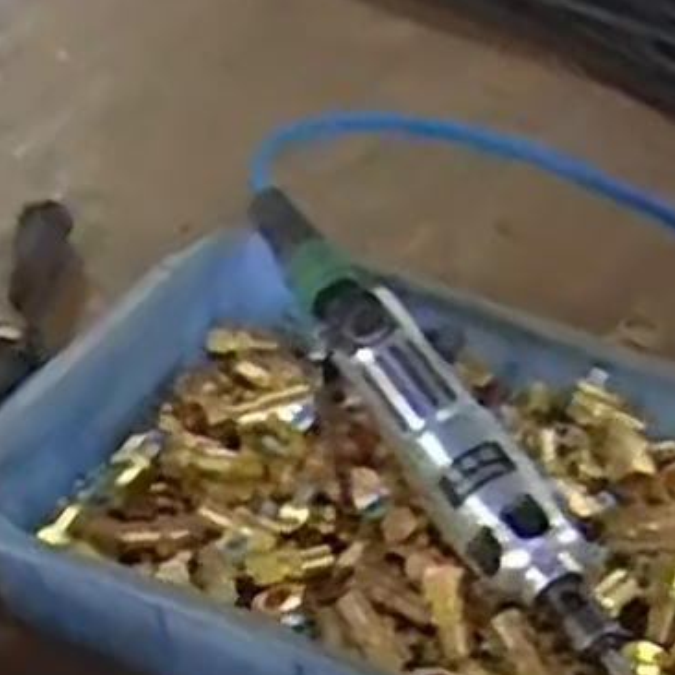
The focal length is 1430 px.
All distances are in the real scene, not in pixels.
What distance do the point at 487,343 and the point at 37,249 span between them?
0.872 feet

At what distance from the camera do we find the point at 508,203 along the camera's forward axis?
0.767 metres

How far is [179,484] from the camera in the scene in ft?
1.888

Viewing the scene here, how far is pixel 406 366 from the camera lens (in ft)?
1.798

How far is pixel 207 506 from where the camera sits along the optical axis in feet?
1.856

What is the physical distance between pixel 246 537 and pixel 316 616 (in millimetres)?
46

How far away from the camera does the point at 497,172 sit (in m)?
0.752

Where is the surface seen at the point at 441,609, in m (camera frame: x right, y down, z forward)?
(0.037, 0.097, 0.507)

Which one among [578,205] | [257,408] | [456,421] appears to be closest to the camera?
[456,421]

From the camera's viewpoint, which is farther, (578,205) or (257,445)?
(578,205)

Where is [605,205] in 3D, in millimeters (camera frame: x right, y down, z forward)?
(138, -68, 749)

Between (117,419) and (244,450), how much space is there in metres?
0.055

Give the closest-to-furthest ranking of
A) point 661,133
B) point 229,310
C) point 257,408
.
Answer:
point 257,408 → point 229,310 → point 661,133

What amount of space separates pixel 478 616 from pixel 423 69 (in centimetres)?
60.7

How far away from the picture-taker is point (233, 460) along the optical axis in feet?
1.889

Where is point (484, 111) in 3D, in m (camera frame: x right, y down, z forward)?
(0.105, -0.161, 1.040)

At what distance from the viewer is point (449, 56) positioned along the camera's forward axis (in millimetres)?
1012

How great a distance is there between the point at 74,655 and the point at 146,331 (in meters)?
0.146

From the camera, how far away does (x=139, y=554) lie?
1.804 feet

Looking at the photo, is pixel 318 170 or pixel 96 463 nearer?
pixel 96 463

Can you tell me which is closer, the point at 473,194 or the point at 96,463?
the point at 96,463

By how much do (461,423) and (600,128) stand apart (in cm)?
49.0

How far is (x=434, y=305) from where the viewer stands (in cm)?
61.3
